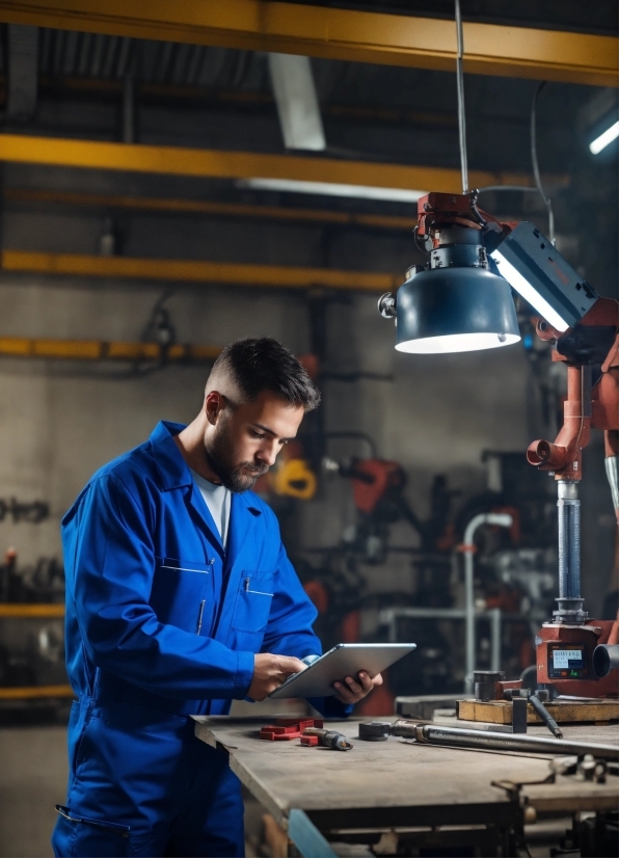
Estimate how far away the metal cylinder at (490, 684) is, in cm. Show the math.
Endpoints: (472, 675), (504, 675)
Real size ≈ 6.4 cm
Apparent size = 504 − 472 = 32 px
Focal length ≈ 920 px
Depth = focal length × real size / apparent size = 920 × 6.4 / 32 = 184.0 cm
